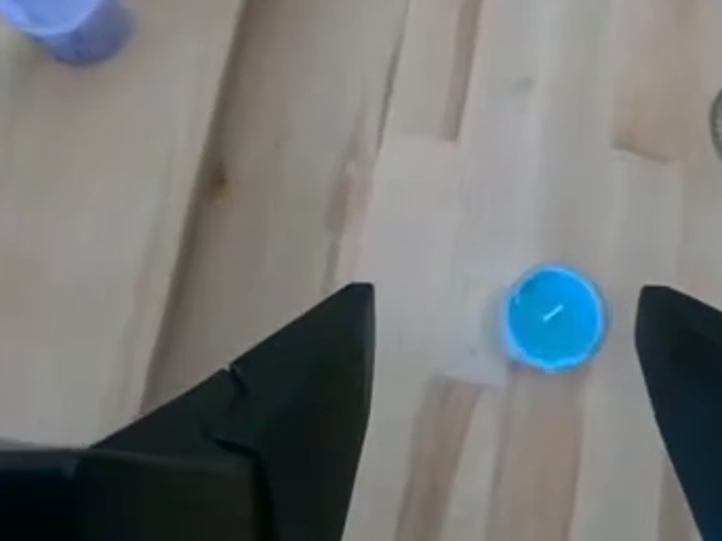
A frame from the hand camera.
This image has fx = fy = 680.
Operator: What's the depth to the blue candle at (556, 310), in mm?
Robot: 338 millimetres
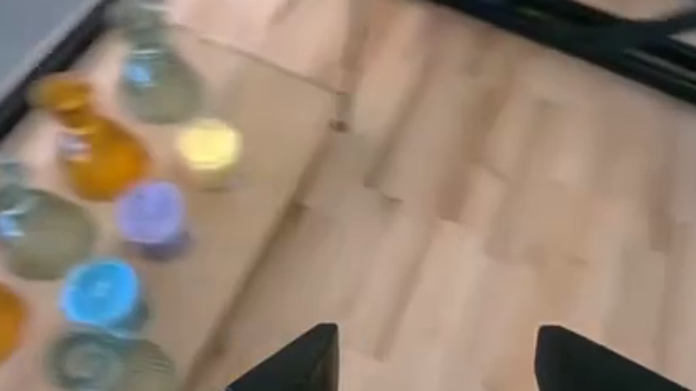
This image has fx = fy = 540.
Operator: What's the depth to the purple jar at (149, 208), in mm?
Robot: 409 millimetres
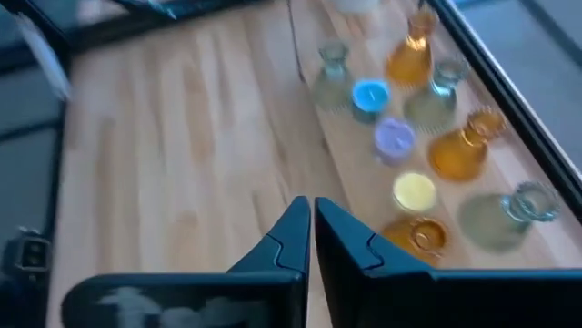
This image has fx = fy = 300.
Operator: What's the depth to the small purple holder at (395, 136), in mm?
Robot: 373 millimetres
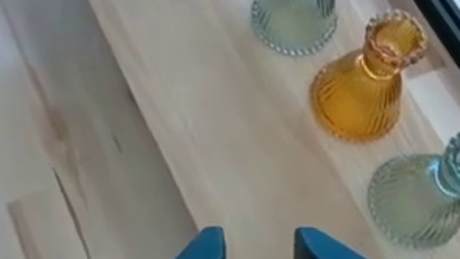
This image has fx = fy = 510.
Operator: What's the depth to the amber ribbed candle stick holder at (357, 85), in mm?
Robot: 355 millimetres
